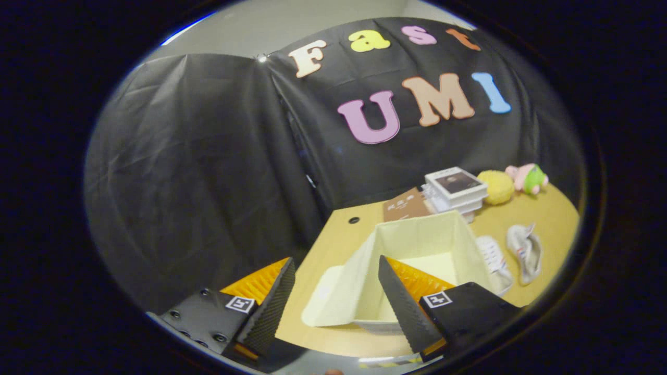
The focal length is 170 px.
the cream fabric storage box @ x=417, y=242/the point at x=355, y=239 farther from lens: the point at x=355, y=239
camera range to the point at x=239, y=82: 26 inches
the point at x=425, y=83 depth value: 24 inches
spatial distance the point at x=391, y=252 to the point at x=306, y=225: 24 inches
depth order the point at x=306, y=225 vs the point at x=391, y=252 - farther: the point at x=306, y=225
camera-to-point at x=394, y=178 distance: 37 inches
